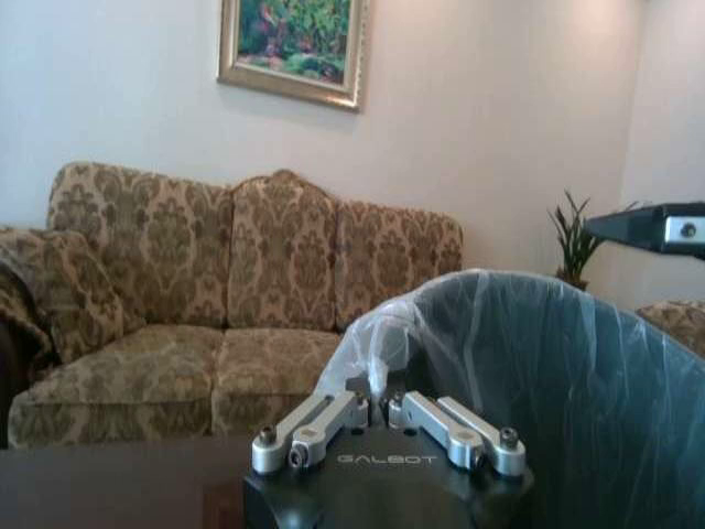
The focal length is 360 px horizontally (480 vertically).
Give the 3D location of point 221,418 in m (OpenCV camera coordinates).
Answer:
(-0.436, 0.367, 1.154)

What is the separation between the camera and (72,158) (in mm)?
1766

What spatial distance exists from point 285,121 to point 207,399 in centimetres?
130.1

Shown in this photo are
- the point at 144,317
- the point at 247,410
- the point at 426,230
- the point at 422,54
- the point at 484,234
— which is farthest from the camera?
the point at 484,234

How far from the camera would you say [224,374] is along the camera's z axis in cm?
123.9

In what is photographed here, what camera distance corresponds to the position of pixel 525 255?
259.9 cm

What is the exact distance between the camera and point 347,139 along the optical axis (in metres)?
2.16

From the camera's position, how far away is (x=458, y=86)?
2.34m

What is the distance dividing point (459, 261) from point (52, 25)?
2.24 metres

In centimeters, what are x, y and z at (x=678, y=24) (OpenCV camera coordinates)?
(228.0, -128.5, 254.3)

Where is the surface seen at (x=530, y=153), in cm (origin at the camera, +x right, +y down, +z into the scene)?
(123.6, -60.3, 254.5)

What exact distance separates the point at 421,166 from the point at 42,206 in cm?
205.1

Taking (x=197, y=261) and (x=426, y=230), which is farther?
(x=426, y=230)

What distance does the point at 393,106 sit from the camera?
2222 millimetres

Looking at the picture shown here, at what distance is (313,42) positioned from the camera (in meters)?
2.04

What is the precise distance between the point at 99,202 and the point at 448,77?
2006 millimetres

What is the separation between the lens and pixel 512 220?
254.5 cm

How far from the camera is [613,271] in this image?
113.23 inches

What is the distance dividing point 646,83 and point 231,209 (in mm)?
3092

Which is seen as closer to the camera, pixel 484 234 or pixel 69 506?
pixel 69 506

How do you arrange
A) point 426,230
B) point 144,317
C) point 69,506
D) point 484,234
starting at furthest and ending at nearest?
point 484,234
point 426,230
point 144,317
point 69,506

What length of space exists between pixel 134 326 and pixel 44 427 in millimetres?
488

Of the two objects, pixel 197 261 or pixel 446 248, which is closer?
pixel 197 261
